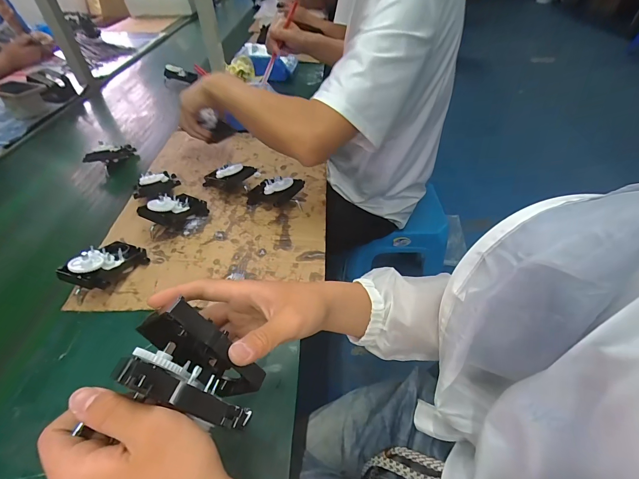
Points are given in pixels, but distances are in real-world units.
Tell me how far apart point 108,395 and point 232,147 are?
0.651 metres

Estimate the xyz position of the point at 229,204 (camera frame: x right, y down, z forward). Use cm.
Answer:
(-17.6, -7.0, 61.6)

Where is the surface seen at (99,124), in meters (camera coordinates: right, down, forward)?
(-0.842, -0.442, 1.204)

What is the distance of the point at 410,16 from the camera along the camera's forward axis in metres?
0.471

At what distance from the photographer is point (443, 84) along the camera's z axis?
647 millimetres

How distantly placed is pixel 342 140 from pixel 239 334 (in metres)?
0.326

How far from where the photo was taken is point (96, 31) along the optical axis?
1712 mm

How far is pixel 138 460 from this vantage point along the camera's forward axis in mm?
189

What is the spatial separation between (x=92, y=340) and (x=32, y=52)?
1.607 metres

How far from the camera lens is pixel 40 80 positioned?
39.47 inches

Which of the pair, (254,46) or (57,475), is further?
(254,46)

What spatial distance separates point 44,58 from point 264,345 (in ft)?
6.047

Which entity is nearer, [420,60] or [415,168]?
[420,60]

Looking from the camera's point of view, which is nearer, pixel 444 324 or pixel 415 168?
pixel 444 324

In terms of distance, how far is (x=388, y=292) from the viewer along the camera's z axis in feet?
1.176

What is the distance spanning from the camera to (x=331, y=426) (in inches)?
18.56

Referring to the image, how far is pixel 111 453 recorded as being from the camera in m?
0.189

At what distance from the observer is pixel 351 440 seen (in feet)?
1.466

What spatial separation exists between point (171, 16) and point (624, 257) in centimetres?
259.3

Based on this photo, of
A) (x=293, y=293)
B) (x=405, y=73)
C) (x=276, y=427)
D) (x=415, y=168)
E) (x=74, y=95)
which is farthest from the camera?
(x=74, y=95)

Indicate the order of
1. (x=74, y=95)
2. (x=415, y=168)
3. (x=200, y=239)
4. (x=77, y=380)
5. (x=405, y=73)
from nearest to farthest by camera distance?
(x=77, y=380), (x=405, y=73), (x=200, y=239), (x=415, y=168), (x=74, y=95)

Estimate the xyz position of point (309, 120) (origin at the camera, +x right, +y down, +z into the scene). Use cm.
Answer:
(-1.4, -17.6, 46.2)

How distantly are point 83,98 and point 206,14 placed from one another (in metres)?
0.554
